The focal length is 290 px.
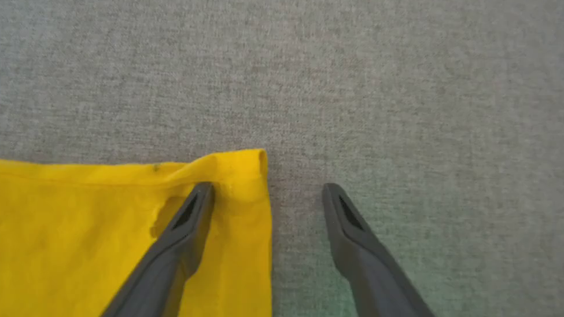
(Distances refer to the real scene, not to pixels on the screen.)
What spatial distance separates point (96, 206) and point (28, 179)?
2.4cm

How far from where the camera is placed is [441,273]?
0.105m

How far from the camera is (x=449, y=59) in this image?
0.426ft

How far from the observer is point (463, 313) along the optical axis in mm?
104

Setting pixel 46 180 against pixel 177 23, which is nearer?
pixel 46 180

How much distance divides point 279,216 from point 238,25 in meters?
0.083

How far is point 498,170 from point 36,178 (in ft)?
0.564

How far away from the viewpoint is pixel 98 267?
8.8cm

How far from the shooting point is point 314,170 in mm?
108

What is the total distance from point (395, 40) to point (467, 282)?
103mm

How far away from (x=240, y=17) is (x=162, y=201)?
0.084m

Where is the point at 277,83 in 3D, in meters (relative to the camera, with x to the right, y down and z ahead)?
(-0.002, -0.031, 0.116)

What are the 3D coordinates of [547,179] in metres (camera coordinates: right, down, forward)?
(0.112, 0.009, 0.121)

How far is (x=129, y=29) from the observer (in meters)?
0.115

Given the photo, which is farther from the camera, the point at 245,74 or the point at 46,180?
the point at 245,74

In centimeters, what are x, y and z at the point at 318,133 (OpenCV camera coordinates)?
(1.4, -1.0, 11.2)

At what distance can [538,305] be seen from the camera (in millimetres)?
108

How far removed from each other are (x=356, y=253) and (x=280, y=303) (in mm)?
36

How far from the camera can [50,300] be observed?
8.5 cm

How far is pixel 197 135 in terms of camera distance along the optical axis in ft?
0.347
